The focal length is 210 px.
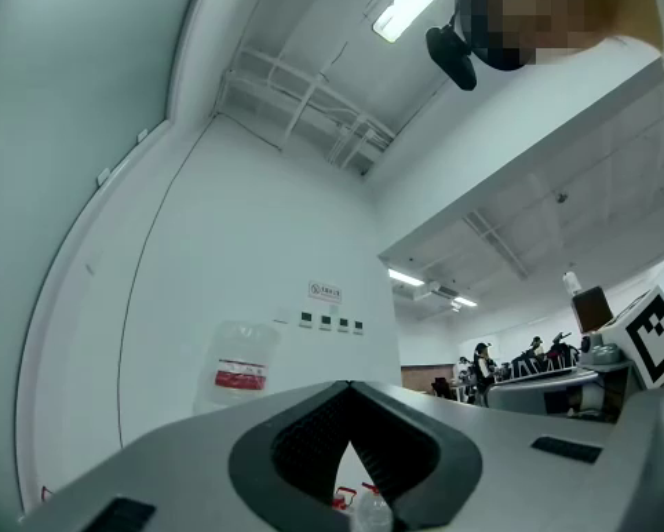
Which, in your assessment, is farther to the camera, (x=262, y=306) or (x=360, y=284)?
(x=360, y=284)

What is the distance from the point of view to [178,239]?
3.450 feet

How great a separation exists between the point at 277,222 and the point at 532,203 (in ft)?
14.069

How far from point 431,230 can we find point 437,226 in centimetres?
6.1

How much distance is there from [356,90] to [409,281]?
3452mm

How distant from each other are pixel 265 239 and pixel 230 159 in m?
0.779

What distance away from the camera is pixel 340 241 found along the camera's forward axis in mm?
1765

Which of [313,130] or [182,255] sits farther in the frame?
[313,130]

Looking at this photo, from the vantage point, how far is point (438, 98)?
5.430 ft

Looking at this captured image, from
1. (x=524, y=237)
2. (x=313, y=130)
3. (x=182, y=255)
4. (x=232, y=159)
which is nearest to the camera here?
(x=182, y=255)

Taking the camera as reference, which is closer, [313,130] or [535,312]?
[313,130]

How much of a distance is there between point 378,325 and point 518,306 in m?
5.975

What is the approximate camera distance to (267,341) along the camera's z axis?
0.857 m

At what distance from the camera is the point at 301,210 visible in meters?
1.680

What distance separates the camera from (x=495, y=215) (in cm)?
309.0

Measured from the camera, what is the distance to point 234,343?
0.771 m

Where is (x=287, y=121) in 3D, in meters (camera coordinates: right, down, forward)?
(-0.539, -1.643, 2.123)

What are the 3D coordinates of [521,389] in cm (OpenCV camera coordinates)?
(14.2, 9.4, 10.4)

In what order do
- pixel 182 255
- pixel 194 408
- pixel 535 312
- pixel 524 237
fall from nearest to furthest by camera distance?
pixel 194 408, pixel 182 255, pixel 524 237, pixel 535 312

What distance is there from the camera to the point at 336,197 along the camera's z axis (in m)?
2.023

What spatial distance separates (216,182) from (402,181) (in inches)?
66.47

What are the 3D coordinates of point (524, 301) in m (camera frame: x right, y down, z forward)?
(5.568, 0.970, 4.503)

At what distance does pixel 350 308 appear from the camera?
1.498 m
